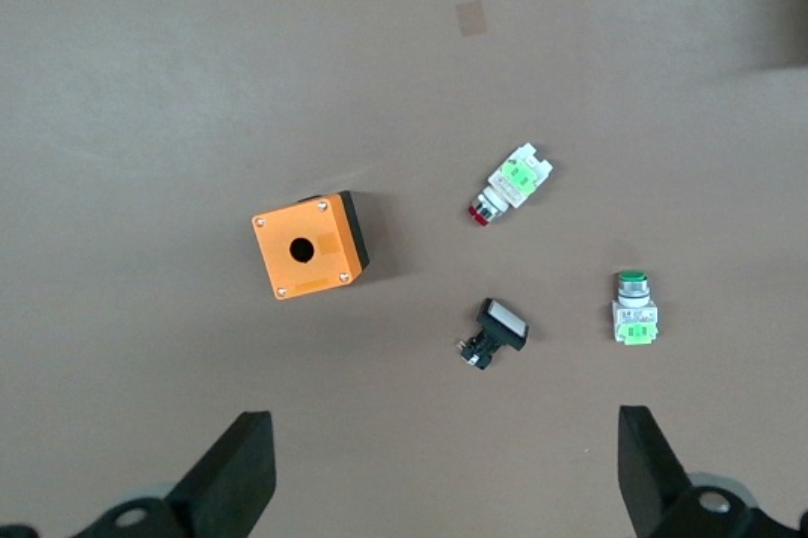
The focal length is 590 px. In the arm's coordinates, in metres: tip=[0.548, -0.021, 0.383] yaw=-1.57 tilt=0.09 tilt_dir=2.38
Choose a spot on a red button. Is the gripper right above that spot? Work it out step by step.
Red button: pixel (508, 184)
Where the gripper would land: (500, 208)
Error right in the picture ≈ 0.008 m
Error up in the picture ≈ 0.022 m
Picture right, in the arm's axes = (cos(yaw), sin(yaw)) = (cos(-1.57), sin(-1.57)) = (0.001, -1.000)
Picture up, in the arm's axes = (-sin(yaw), cos(yaw)) = (1.000, 0.001)
Move = error right · picture right + error up · picture up = 0.008 · (0.001, -1.000) + 0.022 · (1.000, 0.001) = (0.022, -0.008) m
Goal = tip + move = (0.548, -0.021) + (0.022, -0.008) = (0.570, -0.029) m
Distance to move = √(0.022² + (-0.008)²) = 0.023 m
Lined up (within 0.02 m)? 0.023 ≥ 0.02, so no
